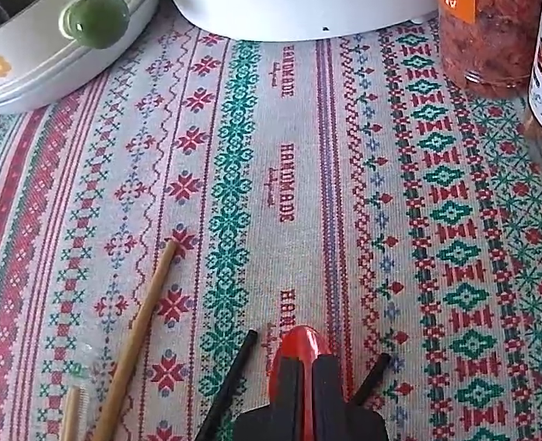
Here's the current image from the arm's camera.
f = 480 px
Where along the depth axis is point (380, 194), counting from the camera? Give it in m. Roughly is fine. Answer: Around 0.19 metres.
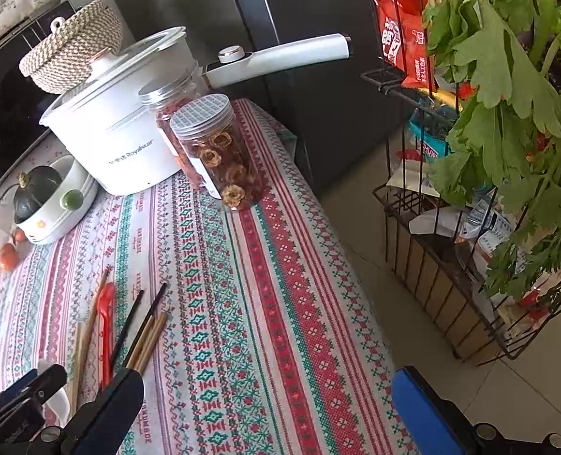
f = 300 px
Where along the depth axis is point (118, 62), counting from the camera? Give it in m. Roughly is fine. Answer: Around 0.31 metres.
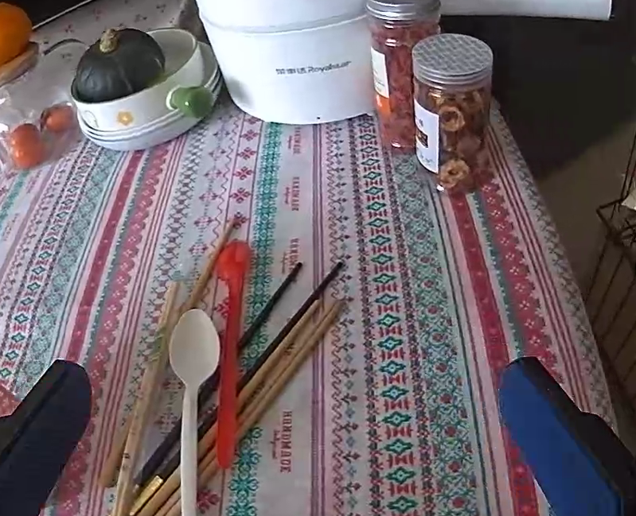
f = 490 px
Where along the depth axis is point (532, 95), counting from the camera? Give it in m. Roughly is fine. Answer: Around 0.61 metres.
